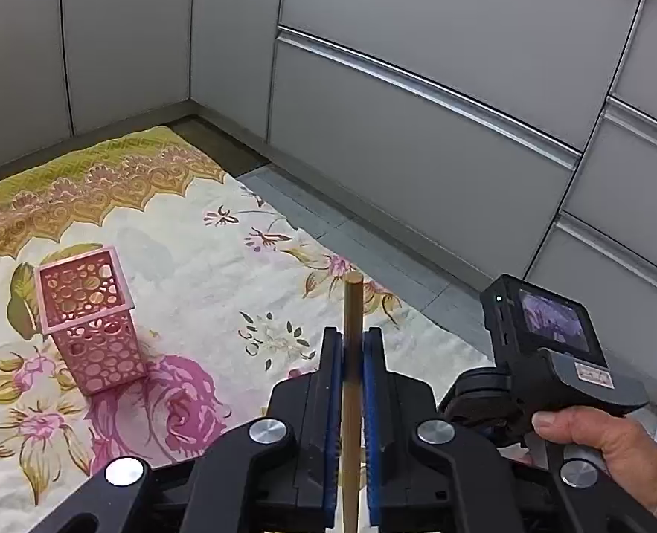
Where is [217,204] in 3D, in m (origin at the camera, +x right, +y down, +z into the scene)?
(-0.146, -0.081, 0.590)

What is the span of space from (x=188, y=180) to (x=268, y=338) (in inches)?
11.53

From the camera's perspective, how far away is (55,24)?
2.869ft

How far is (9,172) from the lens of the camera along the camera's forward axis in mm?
1010

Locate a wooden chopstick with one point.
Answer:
(353,414)

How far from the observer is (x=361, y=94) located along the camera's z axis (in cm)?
90.7

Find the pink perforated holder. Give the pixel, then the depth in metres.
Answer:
[88,328], 0.320 metres

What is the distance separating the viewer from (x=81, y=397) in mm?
365

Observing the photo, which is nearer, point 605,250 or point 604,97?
point 604,97

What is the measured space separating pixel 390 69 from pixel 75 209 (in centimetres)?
62.3

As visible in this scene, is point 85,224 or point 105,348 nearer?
point 105,348

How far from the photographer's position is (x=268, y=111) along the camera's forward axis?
1129 millimetres

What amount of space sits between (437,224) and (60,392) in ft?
2.511

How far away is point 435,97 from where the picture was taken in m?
0.792

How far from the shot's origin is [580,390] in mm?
203

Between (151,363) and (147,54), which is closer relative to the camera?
(151,363)

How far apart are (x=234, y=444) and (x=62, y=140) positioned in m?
1.312

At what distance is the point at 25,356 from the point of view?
0.377m

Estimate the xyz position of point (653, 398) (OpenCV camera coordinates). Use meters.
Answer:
(0.677, 0.297, 0.763)
